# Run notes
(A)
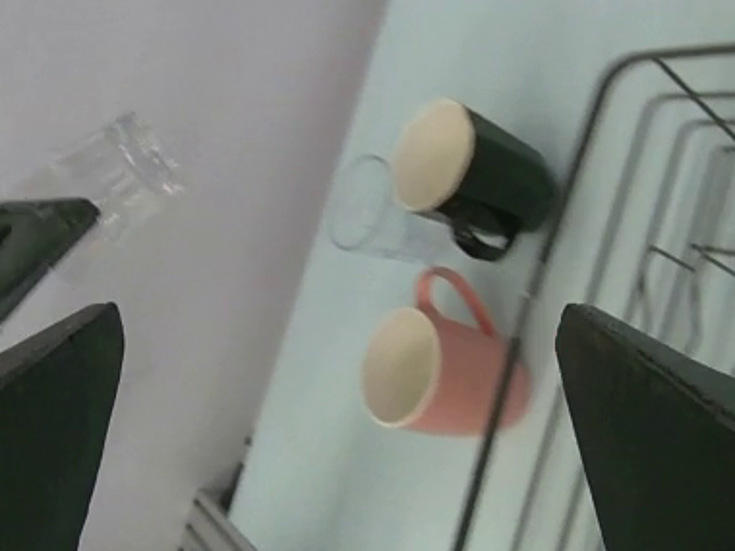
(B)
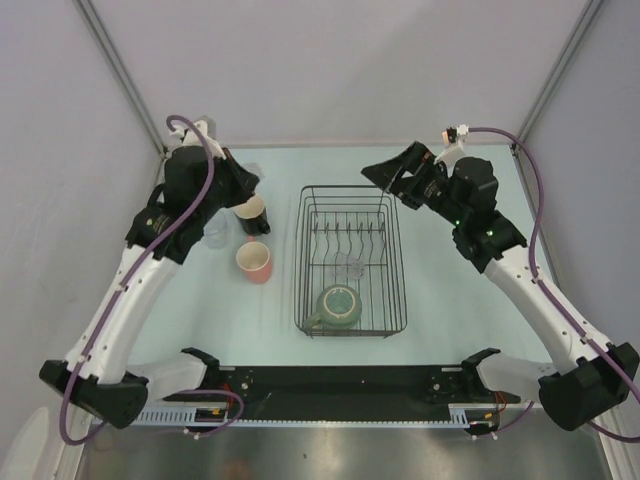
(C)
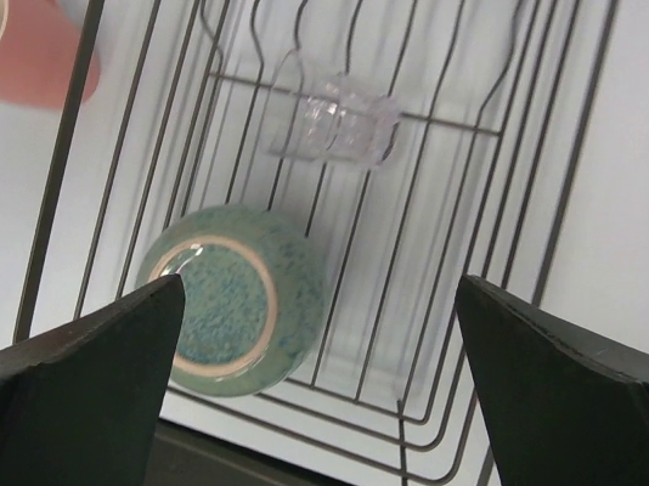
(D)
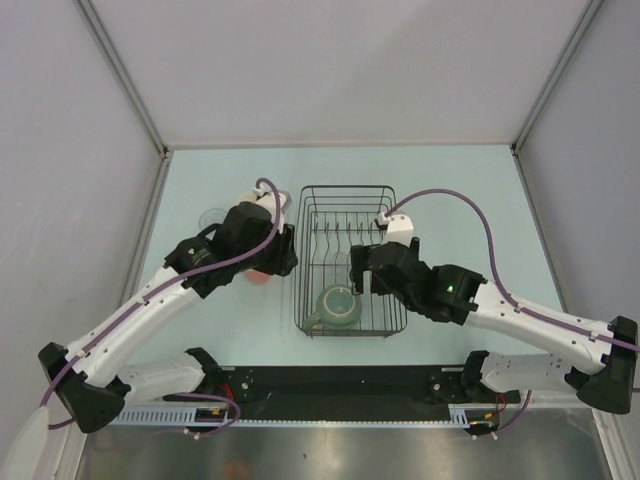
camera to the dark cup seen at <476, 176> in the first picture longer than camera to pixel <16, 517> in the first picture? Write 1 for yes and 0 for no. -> 1
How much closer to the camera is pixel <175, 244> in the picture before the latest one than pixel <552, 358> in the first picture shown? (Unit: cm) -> 29.7cm
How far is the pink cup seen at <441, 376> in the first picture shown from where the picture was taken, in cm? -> Roughly 48.6cm
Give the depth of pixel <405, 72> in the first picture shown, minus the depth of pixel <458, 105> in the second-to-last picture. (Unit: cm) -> 45.9cm
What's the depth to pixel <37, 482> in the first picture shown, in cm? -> Roughly 10.9cm
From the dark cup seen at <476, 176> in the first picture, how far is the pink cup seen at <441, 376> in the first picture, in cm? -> Roughly 13.4cm
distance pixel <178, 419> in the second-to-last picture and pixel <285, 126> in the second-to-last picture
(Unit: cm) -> Roughly 23.2cm
